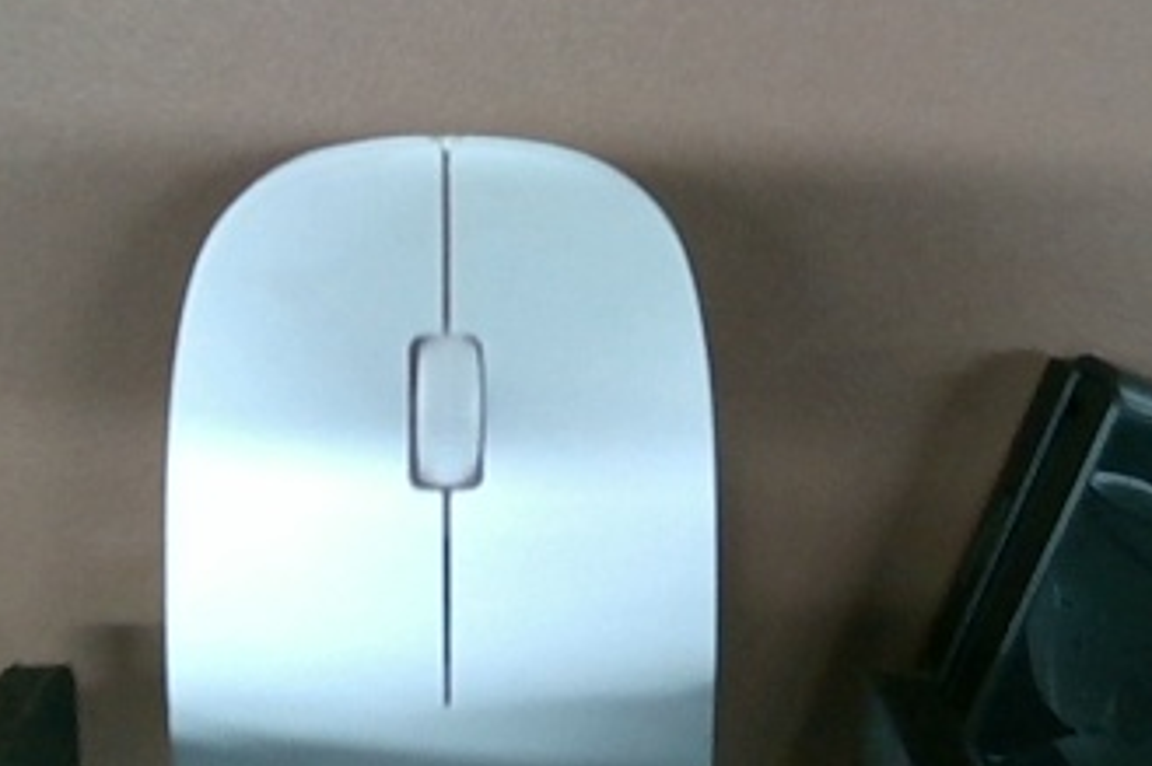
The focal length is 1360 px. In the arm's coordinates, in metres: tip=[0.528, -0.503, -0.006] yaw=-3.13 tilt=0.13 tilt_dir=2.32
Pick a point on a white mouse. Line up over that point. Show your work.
White mouse: pixel (446, 564)
Going straight down, the gripper lands at: (472, 706)
Gap right in the picture ≈ -0.003 m
Gap up in the picture ≈ 0.027 m
Picture right, in the arm's axes = (cos(yaw), sin(yaw)) = (cos(-3.13), sin(-3.13)) = (-1.000, -0.012)
Picture up, in the arm's axes = (-sin(yaw), cos(yaw)) = (0.012, -1.000)
Move = gap right × picture right + gap up × picture up = -0.003 × (-1.000, -0.012) + 0.027 × (0.012, -1.000) = (0.003, -0.027) m
Goal = tip + move = (0.528, -0.503) + (0.003, -0.027) = (0.531, -0.530) m
Distance to move = √(0.003² + (-0.027)²) = 0.027 m
Already lined up (within 0.02 m)? 0.027 ≥ 0.02, so no
